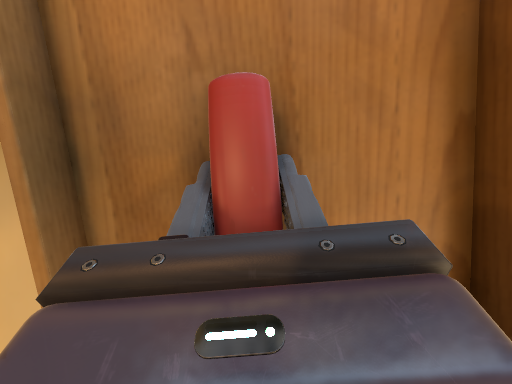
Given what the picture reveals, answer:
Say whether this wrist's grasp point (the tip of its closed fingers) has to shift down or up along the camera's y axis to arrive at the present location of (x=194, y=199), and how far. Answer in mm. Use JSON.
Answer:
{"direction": "down", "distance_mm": 18}

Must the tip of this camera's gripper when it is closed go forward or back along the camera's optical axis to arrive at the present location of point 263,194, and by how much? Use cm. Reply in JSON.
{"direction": "back", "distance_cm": 4.5}

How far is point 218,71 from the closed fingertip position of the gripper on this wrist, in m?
0.071

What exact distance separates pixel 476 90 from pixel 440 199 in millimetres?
78

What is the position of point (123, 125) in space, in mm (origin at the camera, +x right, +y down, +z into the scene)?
(-93, -47, 169)

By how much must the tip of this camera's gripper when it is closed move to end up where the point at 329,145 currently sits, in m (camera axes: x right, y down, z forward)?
(0.058, -0.019, 0.007)

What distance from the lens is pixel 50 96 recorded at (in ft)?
0.528

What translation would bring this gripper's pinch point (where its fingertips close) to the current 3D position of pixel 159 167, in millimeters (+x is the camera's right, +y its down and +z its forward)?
(-64, -3, 10)

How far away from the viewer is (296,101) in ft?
0.545

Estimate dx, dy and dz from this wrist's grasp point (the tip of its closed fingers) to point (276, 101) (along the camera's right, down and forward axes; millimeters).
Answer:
(20, -48, 3)

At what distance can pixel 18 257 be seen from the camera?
0.633ft

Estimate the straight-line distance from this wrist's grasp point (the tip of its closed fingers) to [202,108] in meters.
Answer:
0.054

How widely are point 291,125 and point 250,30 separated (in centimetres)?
6.8

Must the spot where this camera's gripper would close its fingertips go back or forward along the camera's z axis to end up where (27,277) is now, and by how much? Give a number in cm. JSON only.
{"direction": "forward", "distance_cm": 3.2}

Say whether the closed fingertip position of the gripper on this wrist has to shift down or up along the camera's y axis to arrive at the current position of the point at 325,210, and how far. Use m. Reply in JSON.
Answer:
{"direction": "down", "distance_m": 0.028}

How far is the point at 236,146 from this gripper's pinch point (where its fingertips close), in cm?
4.5

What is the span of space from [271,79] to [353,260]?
138 mm

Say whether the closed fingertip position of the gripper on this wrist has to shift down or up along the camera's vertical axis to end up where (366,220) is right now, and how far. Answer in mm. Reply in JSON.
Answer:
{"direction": "down", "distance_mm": 36}

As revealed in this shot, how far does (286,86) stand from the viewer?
0.165 metres

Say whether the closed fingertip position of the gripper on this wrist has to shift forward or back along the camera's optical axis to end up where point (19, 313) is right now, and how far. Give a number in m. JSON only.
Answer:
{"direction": "forward", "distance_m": 0.037}
